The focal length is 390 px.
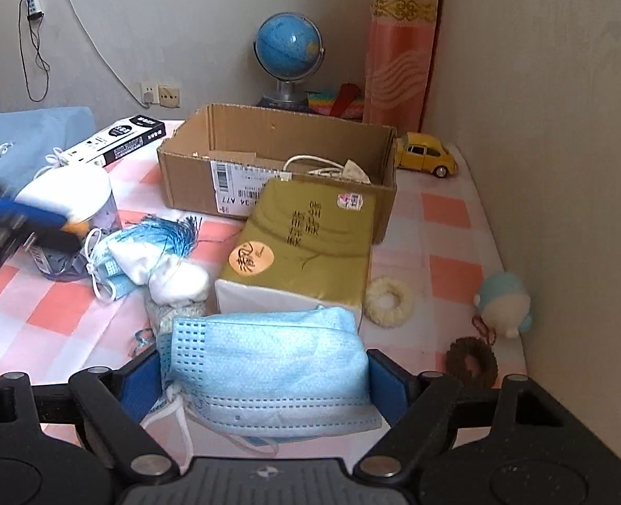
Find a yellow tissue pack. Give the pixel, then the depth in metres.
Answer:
(302, 244), 0.268 metres

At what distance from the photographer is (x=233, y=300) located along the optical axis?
0.25 meters

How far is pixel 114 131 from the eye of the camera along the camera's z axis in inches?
19.60

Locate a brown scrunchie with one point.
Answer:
(471, 362)

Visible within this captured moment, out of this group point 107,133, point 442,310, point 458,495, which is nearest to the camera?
point 458,495

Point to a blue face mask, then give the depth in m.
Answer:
[270, 375], 0.116 m

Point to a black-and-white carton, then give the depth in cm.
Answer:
(119, 139), 47.7 cm

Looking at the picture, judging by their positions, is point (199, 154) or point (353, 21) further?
point (353, 21)

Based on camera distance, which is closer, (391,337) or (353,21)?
(391,337)

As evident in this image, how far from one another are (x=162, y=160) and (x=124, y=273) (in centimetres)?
11.9

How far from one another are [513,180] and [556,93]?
11.3 centimetres

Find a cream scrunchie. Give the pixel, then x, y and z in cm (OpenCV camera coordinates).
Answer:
(388, 301), at (6.4, 4.0, 31.2)

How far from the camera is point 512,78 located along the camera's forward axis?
1.224 feet

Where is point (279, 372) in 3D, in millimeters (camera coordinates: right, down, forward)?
(-9, 37, 117)

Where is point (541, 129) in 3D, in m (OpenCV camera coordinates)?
(0.221, -0.115, 0.309)

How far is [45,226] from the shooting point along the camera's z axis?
0.16 metres

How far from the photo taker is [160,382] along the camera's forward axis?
0.373 feet

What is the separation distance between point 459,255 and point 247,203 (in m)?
0.21

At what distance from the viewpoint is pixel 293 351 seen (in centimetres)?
11.9

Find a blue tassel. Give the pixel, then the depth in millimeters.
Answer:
(171, 233), 320 millimeters

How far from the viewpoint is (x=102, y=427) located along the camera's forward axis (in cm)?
6.1

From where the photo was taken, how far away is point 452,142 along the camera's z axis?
62.0cm

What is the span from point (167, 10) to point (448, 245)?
1287 millimetres
